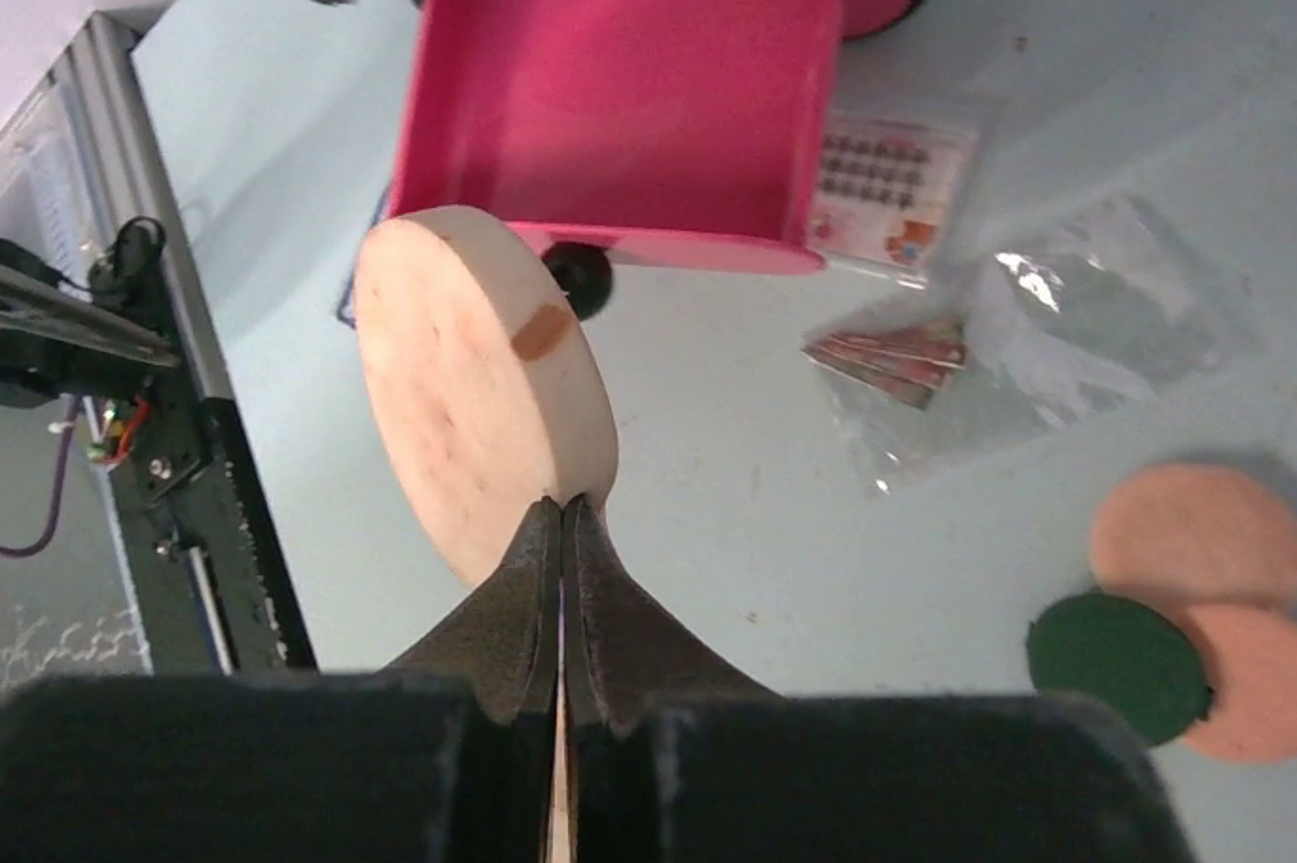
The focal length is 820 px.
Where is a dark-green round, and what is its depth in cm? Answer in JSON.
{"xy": [1114, 653], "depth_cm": 26.7}
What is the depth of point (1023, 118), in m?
0.312
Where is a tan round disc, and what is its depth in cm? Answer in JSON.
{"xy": [1197, 540], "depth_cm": 26.4}
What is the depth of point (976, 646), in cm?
30.3
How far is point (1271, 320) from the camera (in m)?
0.269
